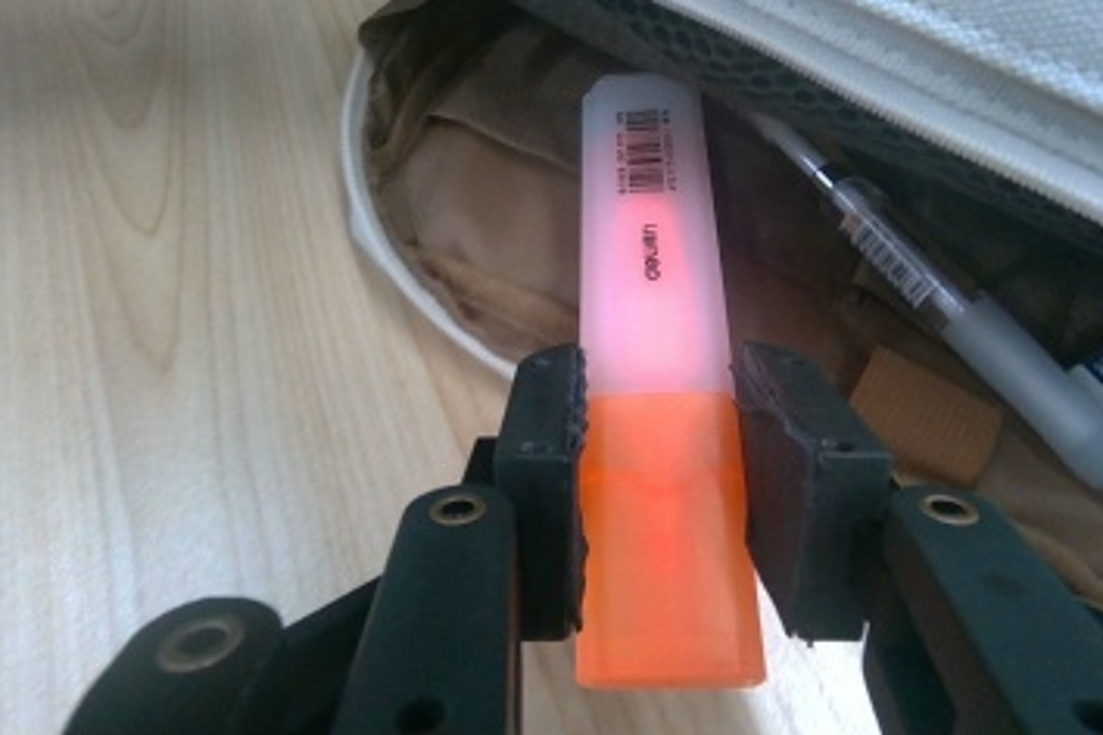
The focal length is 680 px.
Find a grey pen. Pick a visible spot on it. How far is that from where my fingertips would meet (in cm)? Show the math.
Where the fingertips would meet: at (653, 400), depth ≈ 11.2 cm
Grey pen: at (1088, 437), depth ≈ 11.8 cm
Ahead = object depth - fingertip depth = 11.8 - 11.2 = 0.6 cm
Right of the fingertips ≈ 7.7 cm
Down from the fingertips ≈ 0.7 cm
Straight-line distance = √(ahead² + right² + down²) = √(0.6² + 7.7² + 0.7²) = 7.8 cm
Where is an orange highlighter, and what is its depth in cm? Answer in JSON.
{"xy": [671, 627], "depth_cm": 7.2}
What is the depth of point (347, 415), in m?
0.144
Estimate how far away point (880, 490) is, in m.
0.069
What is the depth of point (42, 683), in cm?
12.2
